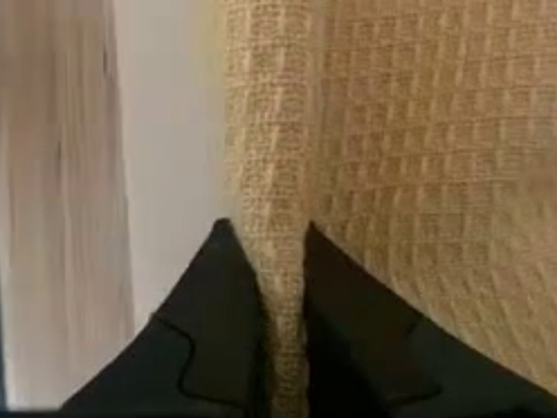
> Answer this for the image: the point at [279, 333] closer to the camera than the point at [144, 120]?
yes
> Range to the point at [218, 295]? In millimeters, please. Tell me briefly.
Looks like 80 mm.
> Is the point at [75, 232] nearer to the camera than the point at [488, 79], or the other way round? Answer in a sentence.
That's the point at [488, 79].
> What depth does the camera see the point at [430, 34] at? In millimeters, please. Tell me briefly.
Approximately 129 mm.
